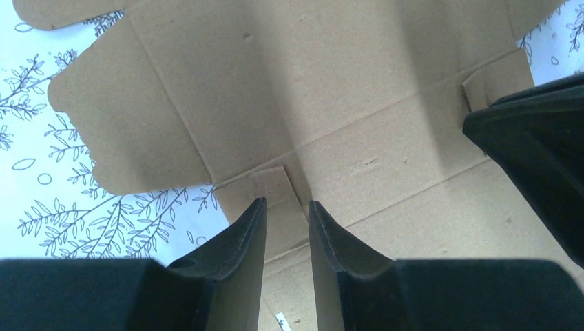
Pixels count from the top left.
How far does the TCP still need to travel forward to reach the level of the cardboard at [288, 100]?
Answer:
Around 3.9 cm.
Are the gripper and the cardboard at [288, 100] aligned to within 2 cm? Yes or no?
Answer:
No.
